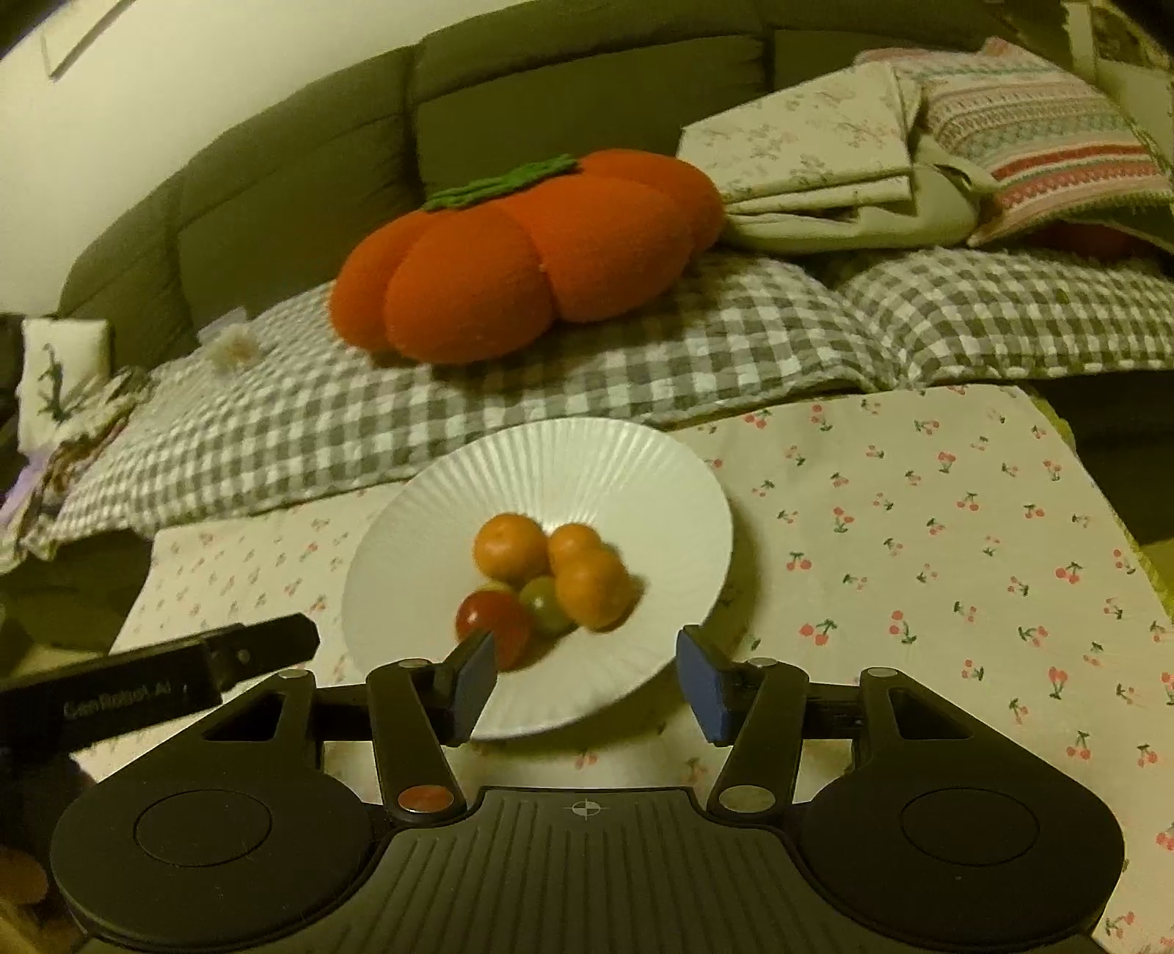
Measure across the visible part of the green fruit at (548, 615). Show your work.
Actual size ≈ 3.0 cm
Edge pixels: (532, 580), (558, 636)
Size in pixels = sqrt((558 - 532)^2 + (636 - 580)^2) = 62 px
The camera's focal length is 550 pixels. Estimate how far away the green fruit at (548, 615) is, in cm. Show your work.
Depth = focal length * actual size / size in pixels = 550 * 3.0 / 62 = 26.6 cm
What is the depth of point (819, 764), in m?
0.18
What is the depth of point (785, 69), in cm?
59.7
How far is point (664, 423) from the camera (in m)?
0.37
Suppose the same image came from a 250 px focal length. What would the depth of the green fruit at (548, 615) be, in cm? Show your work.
Depth = focal length * actual size / size in pixels = 250 * 3.0 / 62 = 12.1 cm
